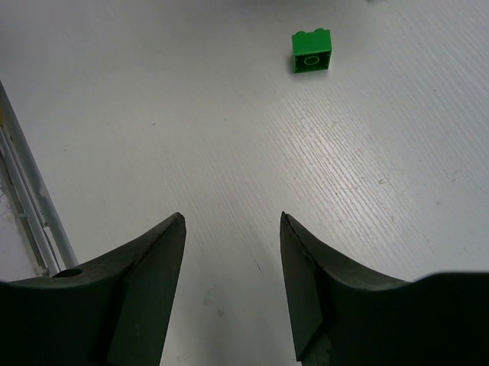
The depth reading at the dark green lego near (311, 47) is 248 millimetres.
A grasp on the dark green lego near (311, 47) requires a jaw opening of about 31 millimetres.
